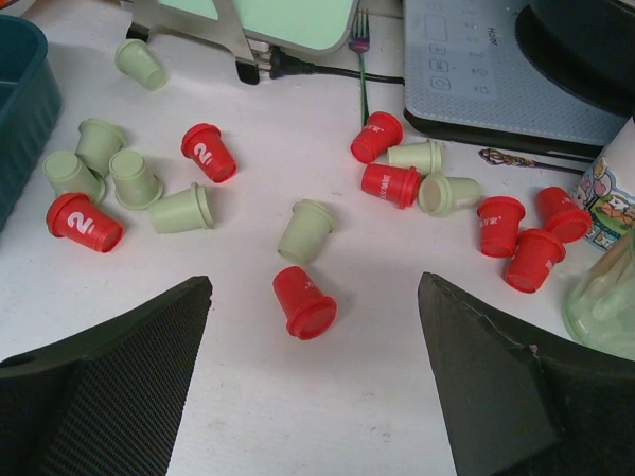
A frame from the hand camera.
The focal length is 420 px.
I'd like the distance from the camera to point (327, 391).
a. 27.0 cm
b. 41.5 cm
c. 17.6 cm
a. 27.0 cm
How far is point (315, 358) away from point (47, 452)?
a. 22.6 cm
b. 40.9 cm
a. 22.6 cm
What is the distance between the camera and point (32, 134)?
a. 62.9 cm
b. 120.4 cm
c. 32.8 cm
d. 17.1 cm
c. 32.8 cm
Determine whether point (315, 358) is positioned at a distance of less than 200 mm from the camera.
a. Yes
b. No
b. No
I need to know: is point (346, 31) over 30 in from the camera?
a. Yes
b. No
b. No
